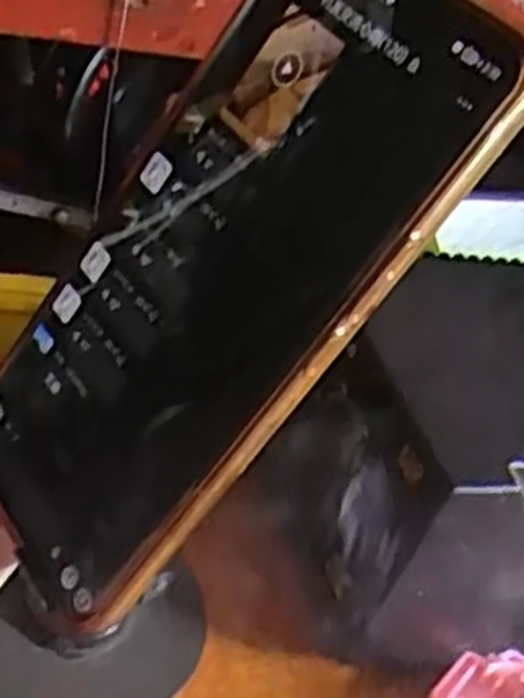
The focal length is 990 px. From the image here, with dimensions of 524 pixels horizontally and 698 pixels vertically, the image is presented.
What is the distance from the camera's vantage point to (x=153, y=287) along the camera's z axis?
238mm

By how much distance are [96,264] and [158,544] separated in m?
0.07

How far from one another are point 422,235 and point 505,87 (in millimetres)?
31

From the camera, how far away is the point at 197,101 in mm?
241

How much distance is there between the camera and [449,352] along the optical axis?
47.9 centimetres

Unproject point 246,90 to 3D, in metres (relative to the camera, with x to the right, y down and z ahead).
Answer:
(-0.004, -0.059, 0.229)

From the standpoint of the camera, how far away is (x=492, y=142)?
196 mm

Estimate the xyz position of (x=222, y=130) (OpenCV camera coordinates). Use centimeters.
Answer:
(-1.0, -5.0, 23.3)

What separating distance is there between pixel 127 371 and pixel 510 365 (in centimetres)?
29.1

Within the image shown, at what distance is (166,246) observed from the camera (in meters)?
0.24

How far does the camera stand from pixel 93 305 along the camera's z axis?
0.25 m

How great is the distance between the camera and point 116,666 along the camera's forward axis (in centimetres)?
30.9

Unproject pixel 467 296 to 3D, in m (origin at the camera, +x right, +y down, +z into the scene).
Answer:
(0.094, -0.023, 0.463)

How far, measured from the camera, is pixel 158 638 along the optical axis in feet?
1.02

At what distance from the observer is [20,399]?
0.26 metres
